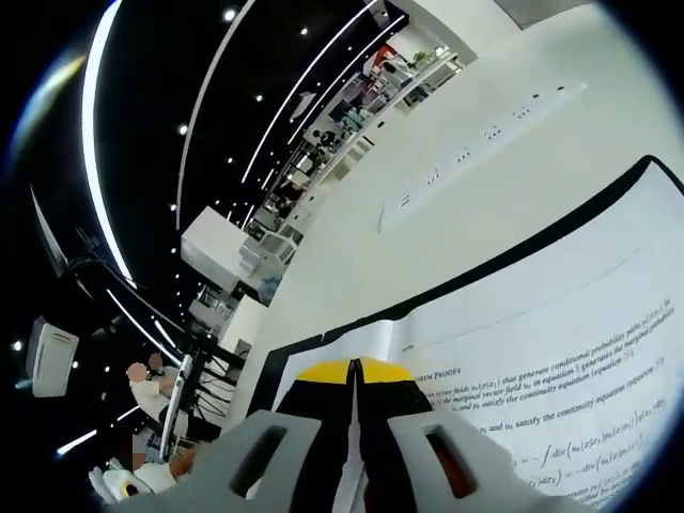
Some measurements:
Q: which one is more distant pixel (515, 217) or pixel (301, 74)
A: pixel (301, 74)
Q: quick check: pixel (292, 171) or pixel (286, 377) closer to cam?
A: pixel (286, 377)
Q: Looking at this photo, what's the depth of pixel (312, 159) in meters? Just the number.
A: 4.94
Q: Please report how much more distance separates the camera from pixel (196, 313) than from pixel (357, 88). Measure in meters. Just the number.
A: 0.61
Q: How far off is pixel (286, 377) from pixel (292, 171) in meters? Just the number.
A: 5.45
